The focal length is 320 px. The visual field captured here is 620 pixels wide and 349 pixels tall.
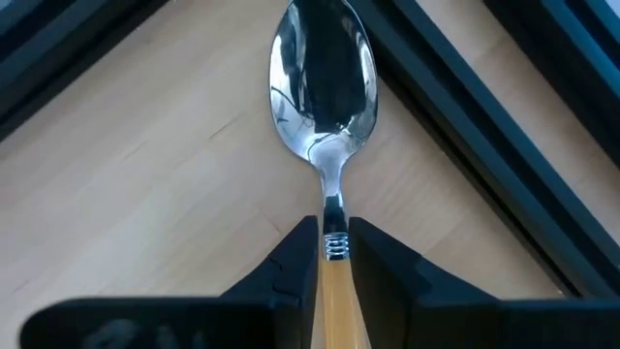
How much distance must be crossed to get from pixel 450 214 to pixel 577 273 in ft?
0.173

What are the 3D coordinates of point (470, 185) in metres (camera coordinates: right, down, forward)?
(0.070, 0.005, 0.138)

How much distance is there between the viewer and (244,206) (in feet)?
0.446

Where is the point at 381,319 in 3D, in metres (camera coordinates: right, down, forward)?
(0.017, 0.034, 0.074)

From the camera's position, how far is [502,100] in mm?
139

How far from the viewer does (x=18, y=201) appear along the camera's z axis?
0.435 feet

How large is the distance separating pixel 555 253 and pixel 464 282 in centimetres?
9.4

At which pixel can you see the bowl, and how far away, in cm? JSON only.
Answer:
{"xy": [325, 87], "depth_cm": 12.1}

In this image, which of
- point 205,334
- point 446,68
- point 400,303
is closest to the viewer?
point 205,334

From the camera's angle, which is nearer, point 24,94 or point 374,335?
point 374,335

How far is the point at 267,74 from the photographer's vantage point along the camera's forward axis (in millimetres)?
134

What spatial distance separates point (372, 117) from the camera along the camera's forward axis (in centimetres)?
12.3

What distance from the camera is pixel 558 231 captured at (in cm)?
12.3

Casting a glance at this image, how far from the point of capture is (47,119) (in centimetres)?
13.1

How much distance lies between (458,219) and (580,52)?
0.083m

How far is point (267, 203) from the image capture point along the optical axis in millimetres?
136

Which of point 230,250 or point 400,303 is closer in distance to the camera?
point 400,303

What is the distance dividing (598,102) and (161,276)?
0.201 m
